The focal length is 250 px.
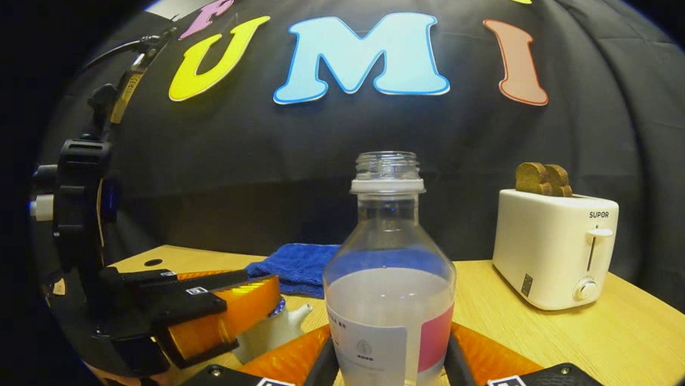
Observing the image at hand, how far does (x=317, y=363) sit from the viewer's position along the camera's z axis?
84 mm

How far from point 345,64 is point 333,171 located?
10.02 inches

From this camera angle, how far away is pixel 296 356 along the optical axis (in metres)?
0.09

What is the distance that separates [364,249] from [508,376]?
0.291 ft

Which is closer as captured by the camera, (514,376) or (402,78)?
(514,376)

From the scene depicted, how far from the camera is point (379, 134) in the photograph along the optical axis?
430 mm

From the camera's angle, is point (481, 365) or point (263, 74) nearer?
point (481, 365)

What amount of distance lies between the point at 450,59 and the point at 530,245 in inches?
17.47

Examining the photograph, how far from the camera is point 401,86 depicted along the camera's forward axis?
41.9cm

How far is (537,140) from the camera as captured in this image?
1.245 feet

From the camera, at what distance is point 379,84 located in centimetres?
42.5

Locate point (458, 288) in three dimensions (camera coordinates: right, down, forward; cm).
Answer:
(17.1, 16.3, 30.5)

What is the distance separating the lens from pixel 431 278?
0.270 ft

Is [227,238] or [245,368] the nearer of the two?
[245,368]

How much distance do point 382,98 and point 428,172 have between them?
184 millimetres

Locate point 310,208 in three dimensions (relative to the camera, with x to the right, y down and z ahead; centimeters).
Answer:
(-6.3, 3.2, 46.5)

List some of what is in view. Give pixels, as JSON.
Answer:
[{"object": "water bottle", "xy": [388, 321]}, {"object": "worktop", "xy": [583, 338]}]

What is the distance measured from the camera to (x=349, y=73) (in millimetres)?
432
